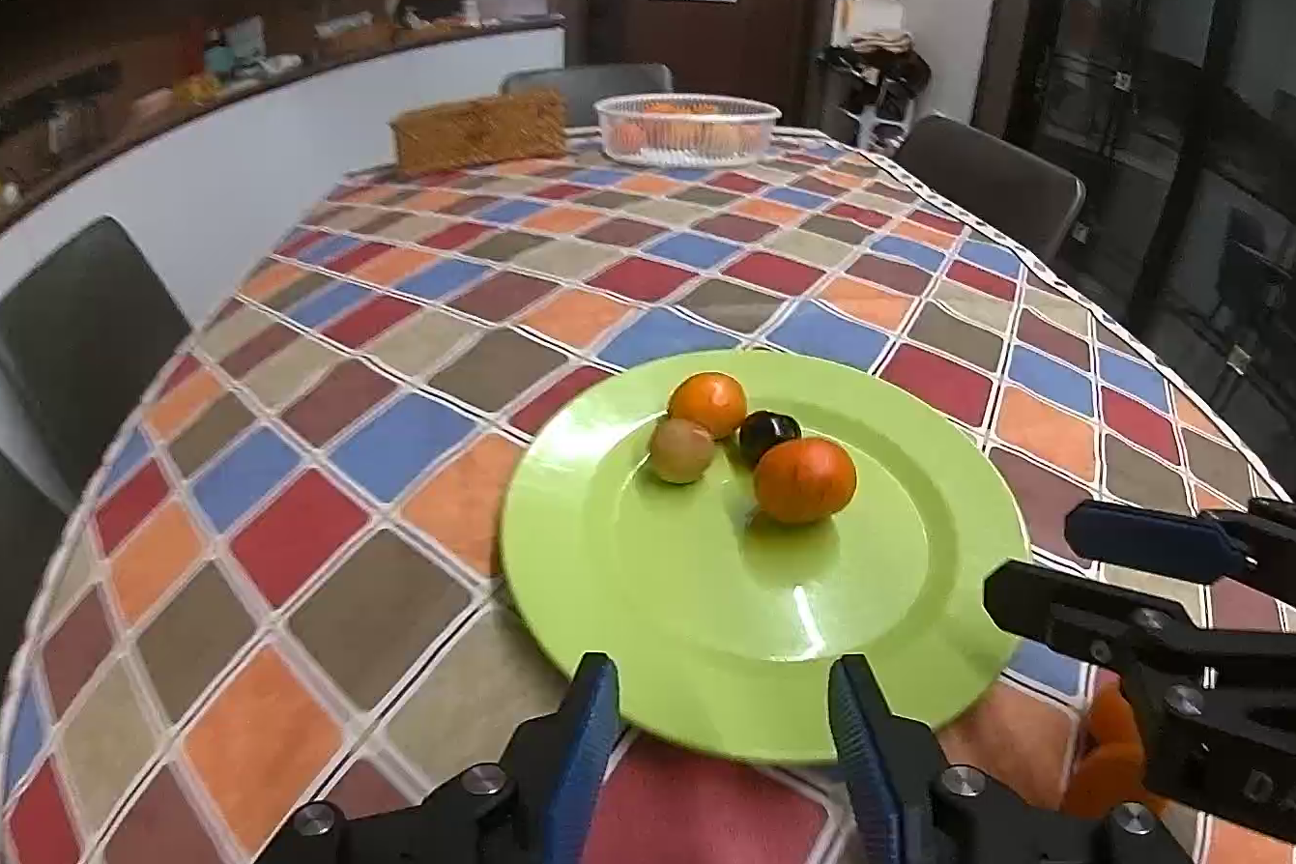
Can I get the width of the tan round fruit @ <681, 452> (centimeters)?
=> about 2.8cm
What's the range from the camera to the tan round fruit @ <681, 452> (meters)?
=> about 0.246m
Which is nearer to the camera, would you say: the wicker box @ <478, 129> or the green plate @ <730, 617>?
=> the green plate
